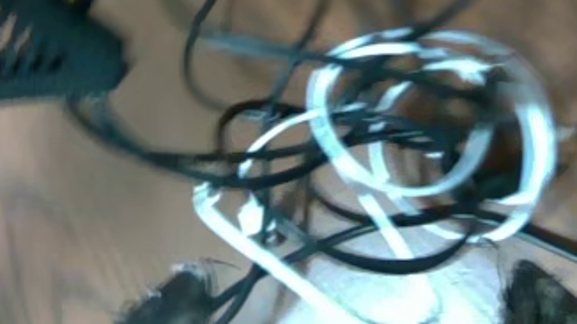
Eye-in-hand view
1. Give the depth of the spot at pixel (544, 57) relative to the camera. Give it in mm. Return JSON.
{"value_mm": 222}
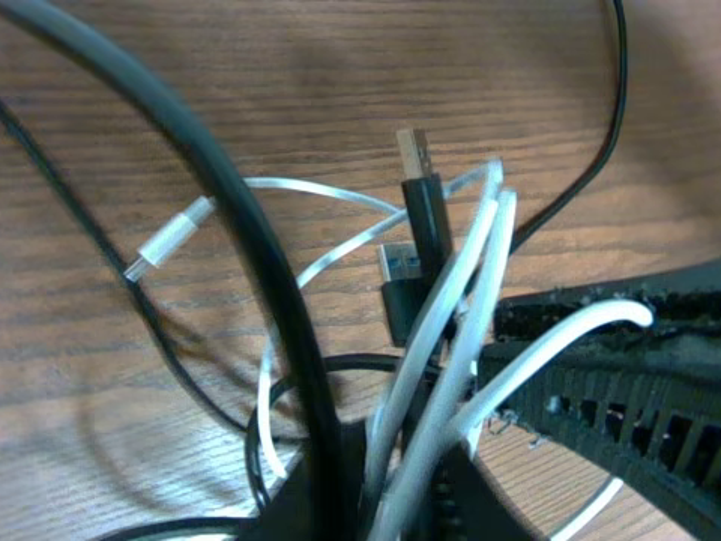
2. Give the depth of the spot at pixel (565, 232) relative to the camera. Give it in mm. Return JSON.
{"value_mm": 282}
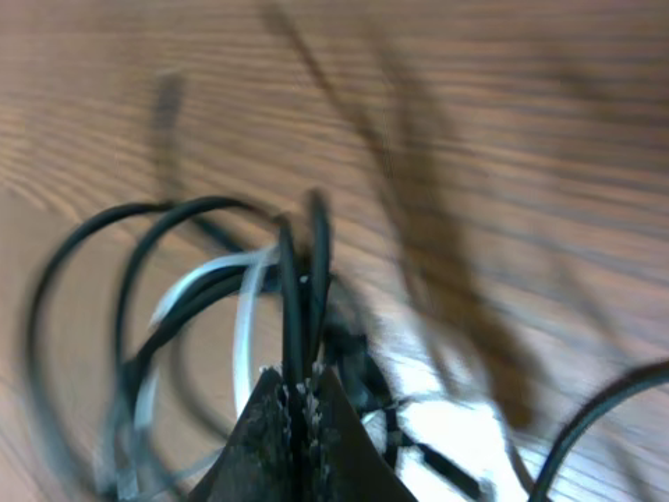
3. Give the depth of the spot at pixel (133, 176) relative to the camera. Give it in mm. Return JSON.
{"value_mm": 293}
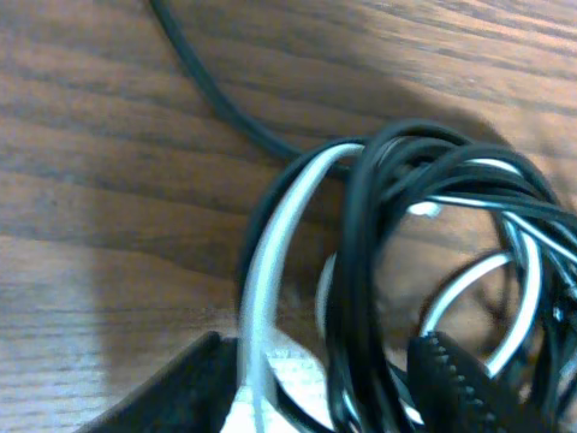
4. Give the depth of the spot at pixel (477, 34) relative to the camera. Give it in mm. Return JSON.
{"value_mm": 121}
